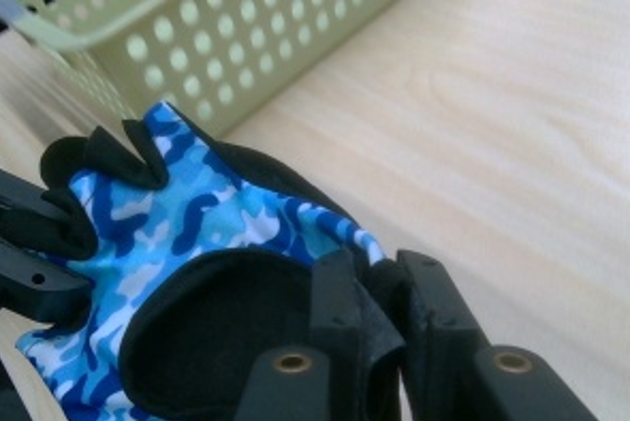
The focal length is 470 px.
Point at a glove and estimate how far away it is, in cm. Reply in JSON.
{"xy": [197, 242], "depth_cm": 10.2}
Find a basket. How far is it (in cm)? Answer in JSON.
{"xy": [203, 54], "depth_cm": 22.8}
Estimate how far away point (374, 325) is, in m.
0.087
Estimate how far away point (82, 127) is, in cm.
30.3
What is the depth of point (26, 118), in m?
0.324
